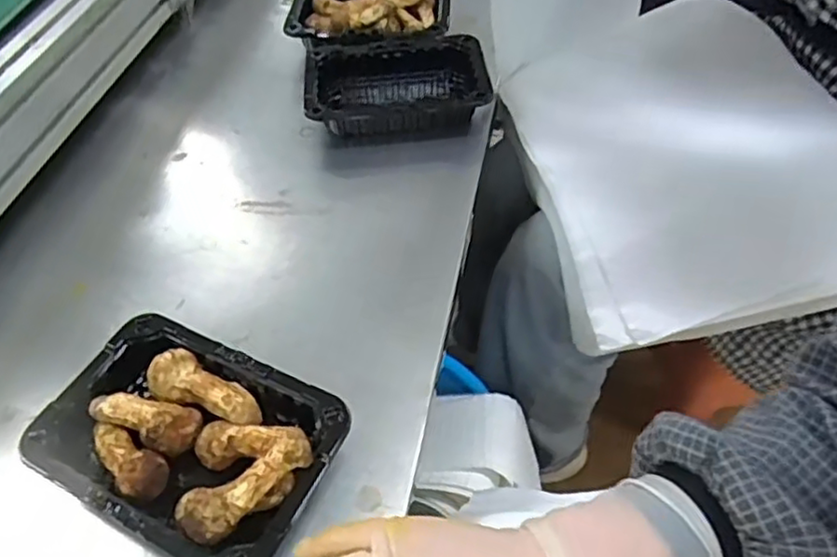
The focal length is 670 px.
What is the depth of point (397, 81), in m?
0.688
